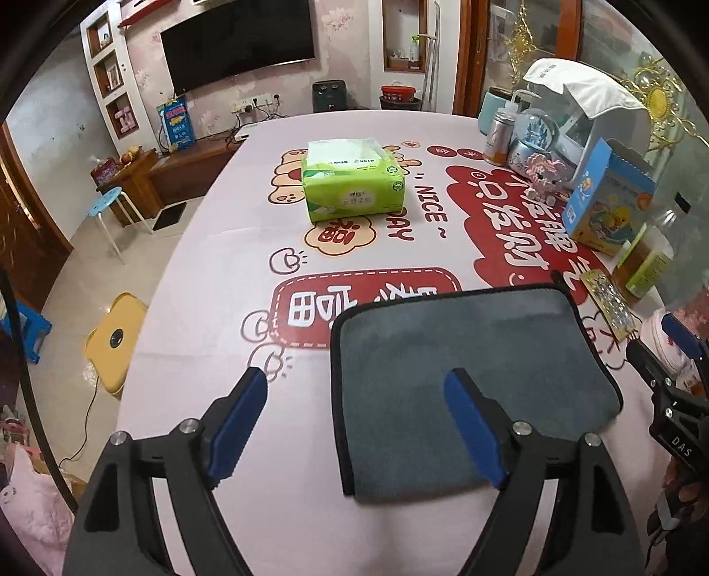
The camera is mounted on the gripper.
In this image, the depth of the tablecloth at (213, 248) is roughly 0.355 m.
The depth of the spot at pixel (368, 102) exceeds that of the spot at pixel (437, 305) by 1.330 m.
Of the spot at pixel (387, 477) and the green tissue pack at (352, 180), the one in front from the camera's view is the spot at pixel (387, 477).
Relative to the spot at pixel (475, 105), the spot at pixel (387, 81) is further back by 0.337 m.
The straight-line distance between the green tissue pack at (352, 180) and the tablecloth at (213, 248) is 0.219 m.
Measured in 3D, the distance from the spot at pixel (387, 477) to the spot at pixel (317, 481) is 0.064 m.
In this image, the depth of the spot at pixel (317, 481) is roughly 0.191 m.
